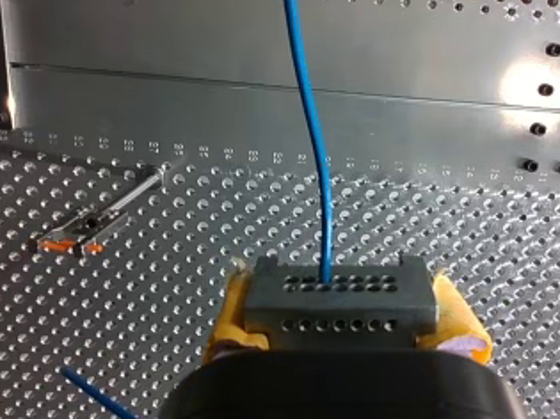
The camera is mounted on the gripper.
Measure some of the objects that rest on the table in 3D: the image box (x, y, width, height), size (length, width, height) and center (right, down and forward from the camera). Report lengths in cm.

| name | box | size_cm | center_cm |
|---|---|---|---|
| metal toggle clamp | [25, 167, 139, 90] | [3.7, 1.8, 16.3] | [-10.9, -0.4, 37.6] |

